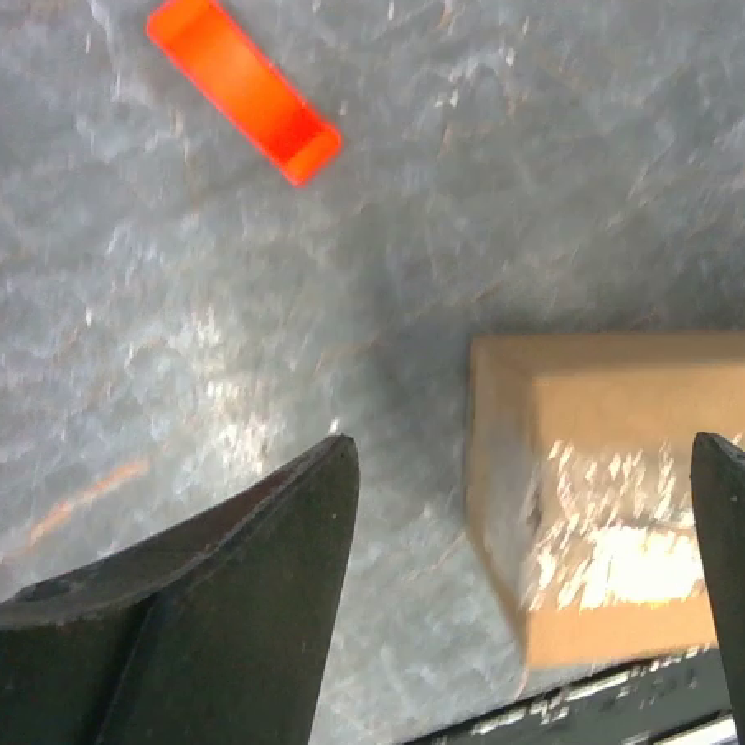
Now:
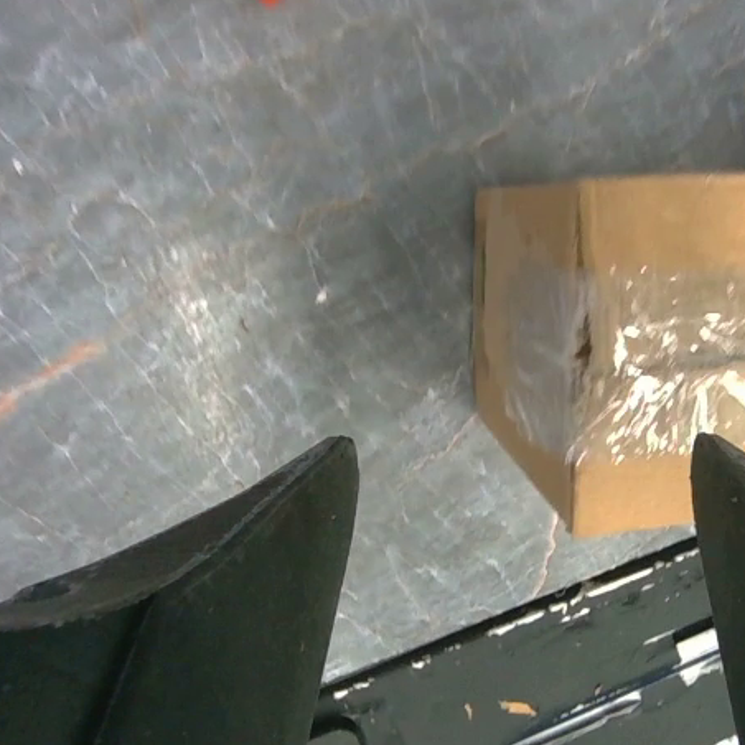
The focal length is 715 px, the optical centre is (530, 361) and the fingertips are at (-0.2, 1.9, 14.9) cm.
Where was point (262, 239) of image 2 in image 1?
[285, 378]
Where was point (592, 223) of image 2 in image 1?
[544, 410]
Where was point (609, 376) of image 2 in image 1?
[556, 536]
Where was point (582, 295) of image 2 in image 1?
[534, 470]
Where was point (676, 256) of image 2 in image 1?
[618, 432]
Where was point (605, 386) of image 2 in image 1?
[553, 545]
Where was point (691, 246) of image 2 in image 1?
[631, 424]
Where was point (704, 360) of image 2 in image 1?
[641, 521]
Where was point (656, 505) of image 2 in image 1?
[598, 644]
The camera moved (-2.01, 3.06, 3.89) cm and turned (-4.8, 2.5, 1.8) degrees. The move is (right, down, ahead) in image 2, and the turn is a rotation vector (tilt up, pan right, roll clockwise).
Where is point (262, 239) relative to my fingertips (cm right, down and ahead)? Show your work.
Same point in image 1: (285, 378)
Lens distortion: small
Corrected for the turn = (285, 378) rotated by (4.8, -2.5, -1.8) degrees = (249, 326)
Shift in y = 326 - 239 = 87 px
Pixels from centre = 326 - 361 = -35 px
Depth = (focal length * move down - pixels from centre * move ahead) / shift = (715 * 3.06 - (-35) * 3.89) / 87 = (2187.9 - (-136.15)) / 87 = 2324.05 / 87 = 26.7 cm
Right of the camera = (x - centre x) * depth / focal length = (262 - 530) * 26.7 / 715 = -10.0 cm
Down from the camera = (y - centre y) * depth / focal length = (239 - 361) * 26.7 / 715 = -4.6 cm
From the fingertips = (right, down, depth) - fingertips = (-10.0, -4.6, 26.7) - (-0.2, 1.9, 14.9) = (-9.8, -6.5, 11.8) cm
Between the fingers? no
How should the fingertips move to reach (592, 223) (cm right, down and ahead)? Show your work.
Same point in image 1: (544, 410)
Lens distortion: small
Corrected for the turn = (544, 410) rotated by (4.8, -2.5, -1.8) degrees = (513, 350)
Shift in y = 350 - 223 = 127 px
Pixels from centre = 350 - 361 = -11 px
Depth = (focal length * move down - pixels from centre * move ahead) / shift = (715 * 3.06 - (-11) * 3.89) / 127 = (2187.9 - (-42.79)) / 127 = 2230.69 / 127 = 17.6 cm
Right of the camera = (x - centre x) * depth / focal length = (592 - 530) * 17.6 / 715 = 1.5 cm
Down from the camera = (y - centre y) * depth / focal length = (223 - 361) * 17.6 / 715 = -3.4 cm
From the fingertips = (right, down, depth) - fingertips = (1.5, -3.4, 17.6) - (-0.2, 1.9, 14.9) = (1.7, -5.3, 2.7) cm
Between the fingers? no
